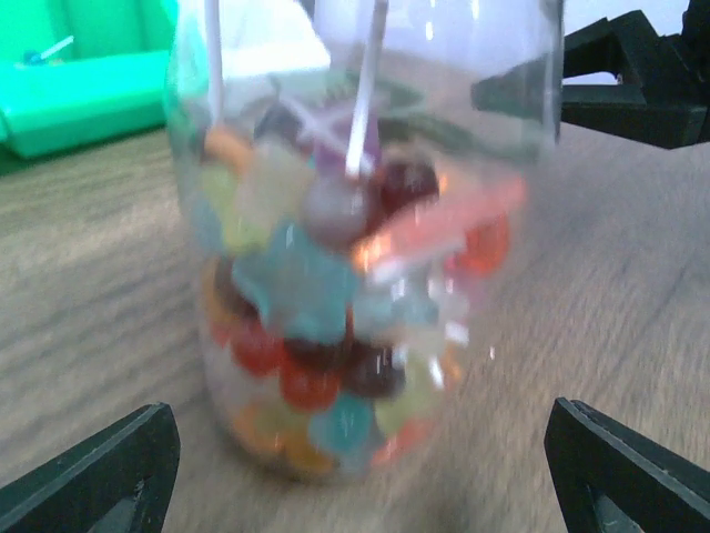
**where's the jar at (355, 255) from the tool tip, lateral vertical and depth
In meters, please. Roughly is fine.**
Left 0.00 m, up 0.04 m, back 0.01 m

